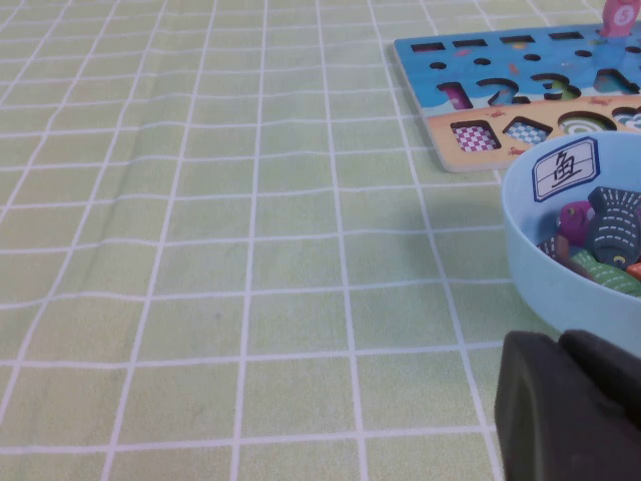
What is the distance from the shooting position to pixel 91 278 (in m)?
0.31

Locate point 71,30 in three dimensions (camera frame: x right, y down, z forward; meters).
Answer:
(-0.226, -0.196, 0.555)

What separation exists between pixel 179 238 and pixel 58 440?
122mm

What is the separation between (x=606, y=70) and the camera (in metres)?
0.44

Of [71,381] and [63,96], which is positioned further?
[63,96]

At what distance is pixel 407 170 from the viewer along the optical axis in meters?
0.37

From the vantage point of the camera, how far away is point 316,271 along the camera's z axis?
1.006ft

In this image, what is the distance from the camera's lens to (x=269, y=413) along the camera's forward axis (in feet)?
0.81

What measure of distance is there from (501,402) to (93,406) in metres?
0.19

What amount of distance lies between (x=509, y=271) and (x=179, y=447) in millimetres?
173

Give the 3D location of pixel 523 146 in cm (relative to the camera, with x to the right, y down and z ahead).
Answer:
(12.3, -6.1, 37.3)

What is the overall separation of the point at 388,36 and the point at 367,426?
0.37 m

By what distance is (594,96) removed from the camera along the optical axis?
16.30 inches

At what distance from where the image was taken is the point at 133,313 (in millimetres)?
291

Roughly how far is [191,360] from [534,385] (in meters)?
0.20

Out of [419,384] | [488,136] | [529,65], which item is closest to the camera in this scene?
[419,384]

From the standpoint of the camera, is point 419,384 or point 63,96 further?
point 63,96

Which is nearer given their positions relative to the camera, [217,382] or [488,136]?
[217,382]

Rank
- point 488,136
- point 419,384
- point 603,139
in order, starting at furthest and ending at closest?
point 488,136 → point 603,139 → point 419,384

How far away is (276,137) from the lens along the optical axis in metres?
0.40

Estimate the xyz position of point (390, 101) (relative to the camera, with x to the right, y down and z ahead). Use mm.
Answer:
(48, -103, 430)

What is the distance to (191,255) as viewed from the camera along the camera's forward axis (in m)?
0.32
